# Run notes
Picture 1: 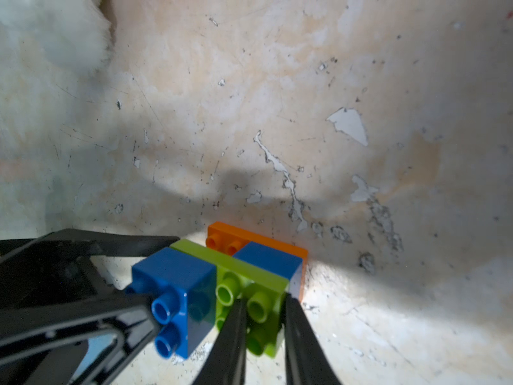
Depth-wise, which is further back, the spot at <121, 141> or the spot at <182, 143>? The spot at <121, 141>.
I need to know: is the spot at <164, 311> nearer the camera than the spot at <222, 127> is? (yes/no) Yes.
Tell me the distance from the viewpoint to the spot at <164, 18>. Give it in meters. 0.122 m.
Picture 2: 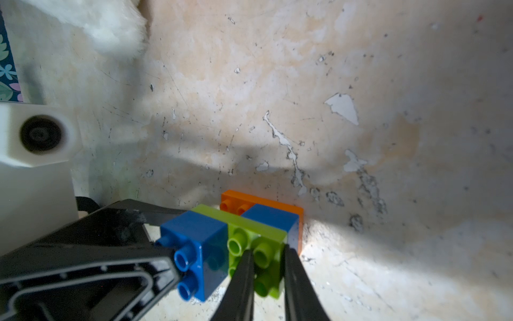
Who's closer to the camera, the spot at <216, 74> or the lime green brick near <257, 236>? The lime green brick near <257, 236>.
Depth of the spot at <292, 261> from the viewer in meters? 0.083 m.
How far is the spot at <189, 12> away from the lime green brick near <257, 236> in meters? 0.139 m.
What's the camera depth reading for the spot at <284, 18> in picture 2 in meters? 0.095 m.
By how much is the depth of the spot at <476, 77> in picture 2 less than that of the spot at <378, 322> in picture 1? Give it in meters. 0.034 m.
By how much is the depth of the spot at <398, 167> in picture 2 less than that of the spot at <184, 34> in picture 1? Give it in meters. 0.034 m.
